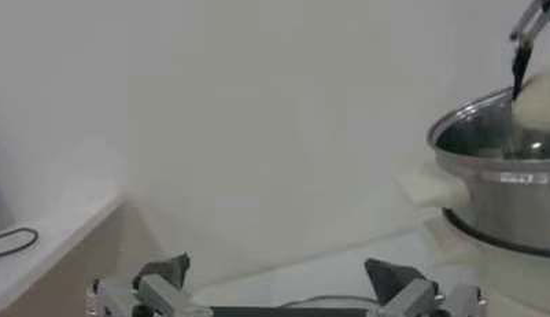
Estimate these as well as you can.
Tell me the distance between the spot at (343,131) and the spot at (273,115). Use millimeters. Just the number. 112
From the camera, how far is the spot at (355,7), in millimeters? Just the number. 661
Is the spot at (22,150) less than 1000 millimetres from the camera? Yes
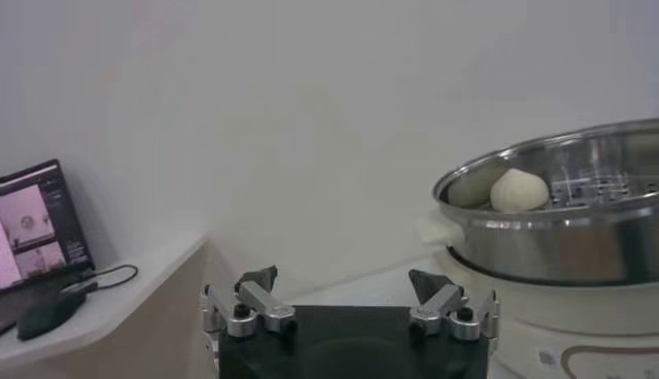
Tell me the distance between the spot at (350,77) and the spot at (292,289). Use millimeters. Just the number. 475
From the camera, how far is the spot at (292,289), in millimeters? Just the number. 769
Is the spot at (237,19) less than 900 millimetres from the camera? Yes
